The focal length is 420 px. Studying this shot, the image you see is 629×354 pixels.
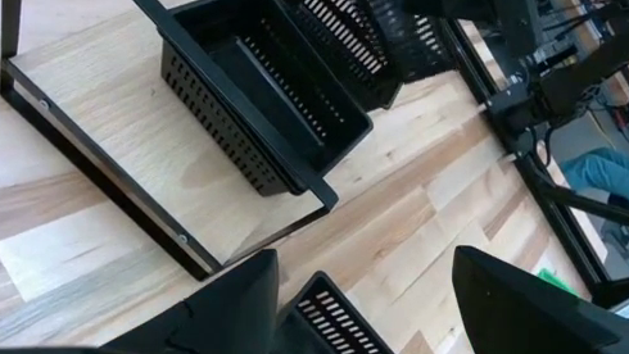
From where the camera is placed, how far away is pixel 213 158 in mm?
341

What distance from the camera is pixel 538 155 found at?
784mm

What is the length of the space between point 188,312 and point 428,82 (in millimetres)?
680

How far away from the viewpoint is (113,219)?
316 millimetres

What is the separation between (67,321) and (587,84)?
2.344ft

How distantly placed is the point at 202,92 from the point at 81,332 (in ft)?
0.61

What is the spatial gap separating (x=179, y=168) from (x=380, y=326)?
262 mm

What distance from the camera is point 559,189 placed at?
29.58 inches

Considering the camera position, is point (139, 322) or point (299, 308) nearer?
point (139, 322)

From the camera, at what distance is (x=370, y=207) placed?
1.614ft

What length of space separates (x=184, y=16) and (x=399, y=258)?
1.114ft

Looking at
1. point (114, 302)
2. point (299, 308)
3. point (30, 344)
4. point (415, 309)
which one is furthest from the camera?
point (415, 309)

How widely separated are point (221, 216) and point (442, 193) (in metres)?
0.37

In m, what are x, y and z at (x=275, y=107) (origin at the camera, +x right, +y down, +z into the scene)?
(-0.037, -0.067, 0.406)

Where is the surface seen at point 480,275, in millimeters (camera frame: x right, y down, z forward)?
(36, 21, 87)

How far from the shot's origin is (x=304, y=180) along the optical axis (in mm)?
208

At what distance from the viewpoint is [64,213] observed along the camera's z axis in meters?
0.30

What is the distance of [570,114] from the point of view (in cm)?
68.1

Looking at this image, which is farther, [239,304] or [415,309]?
[415,309]

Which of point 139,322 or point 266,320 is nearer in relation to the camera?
point 266,320

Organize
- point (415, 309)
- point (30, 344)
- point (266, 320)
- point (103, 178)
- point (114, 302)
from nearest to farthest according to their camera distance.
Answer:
1. point (266, 320)
2. point (30, 344)
3. point (114, 302)
4. point (103, 178)
5. point (415, 309)

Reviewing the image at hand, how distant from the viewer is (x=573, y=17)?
5.802ft

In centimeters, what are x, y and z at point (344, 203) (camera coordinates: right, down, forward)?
(3.4, 3.0, 47.0)
